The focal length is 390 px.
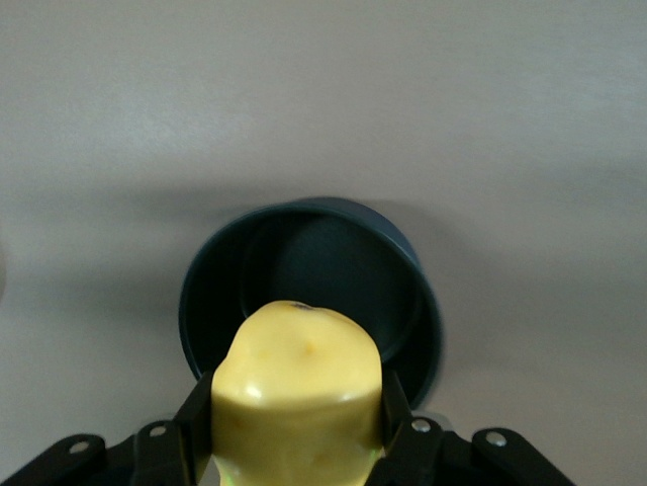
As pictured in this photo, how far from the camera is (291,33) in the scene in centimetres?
28.3

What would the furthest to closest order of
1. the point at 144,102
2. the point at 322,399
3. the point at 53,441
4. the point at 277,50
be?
the point at 53,441, the point at 144,102, the point at 277,50, the point at 322,399

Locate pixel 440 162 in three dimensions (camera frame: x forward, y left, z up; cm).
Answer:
(28.4, -8.3, 6.0)

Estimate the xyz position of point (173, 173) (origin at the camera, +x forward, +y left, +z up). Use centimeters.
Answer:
(32.4, 12.7, 5.9)

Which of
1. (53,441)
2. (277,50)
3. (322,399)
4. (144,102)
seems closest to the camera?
(322,399)

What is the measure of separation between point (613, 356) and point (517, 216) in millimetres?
130

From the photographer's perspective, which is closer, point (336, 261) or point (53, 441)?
point (336, 261)

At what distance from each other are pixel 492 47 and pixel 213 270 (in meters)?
0.24

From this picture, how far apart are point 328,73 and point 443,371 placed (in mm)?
249

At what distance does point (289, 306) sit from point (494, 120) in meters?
0.21

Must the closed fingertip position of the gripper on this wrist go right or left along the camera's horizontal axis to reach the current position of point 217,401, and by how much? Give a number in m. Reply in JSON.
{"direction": "left", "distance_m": 0.026}

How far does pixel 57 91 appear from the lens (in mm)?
327

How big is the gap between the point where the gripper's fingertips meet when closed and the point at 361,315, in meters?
0.16

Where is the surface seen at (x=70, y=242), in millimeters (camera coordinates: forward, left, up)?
(359, 236, 2)

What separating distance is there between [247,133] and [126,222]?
0.451 ft

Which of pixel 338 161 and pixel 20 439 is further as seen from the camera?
pixel 20 439

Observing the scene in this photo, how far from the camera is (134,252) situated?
34.8 centimetres

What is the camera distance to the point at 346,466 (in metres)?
0.13

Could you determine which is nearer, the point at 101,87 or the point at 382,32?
the point at 382,32

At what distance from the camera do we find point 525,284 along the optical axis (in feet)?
0.96

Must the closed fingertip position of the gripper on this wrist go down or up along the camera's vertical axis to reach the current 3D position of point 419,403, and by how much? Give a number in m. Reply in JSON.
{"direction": "down", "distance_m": 0.040}

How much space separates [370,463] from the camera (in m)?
0.13

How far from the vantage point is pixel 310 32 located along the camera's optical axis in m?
0.28

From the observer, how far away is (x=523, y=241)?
28.5 centimetres

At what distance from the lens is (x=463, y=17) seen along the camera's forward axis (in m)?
0.26

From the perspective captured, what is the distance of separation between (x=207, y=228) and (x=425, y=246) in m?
0.18

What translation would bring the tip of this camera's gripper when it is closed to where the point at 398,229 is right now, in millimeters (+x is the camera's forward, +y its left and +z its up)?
(131, -66, 71)
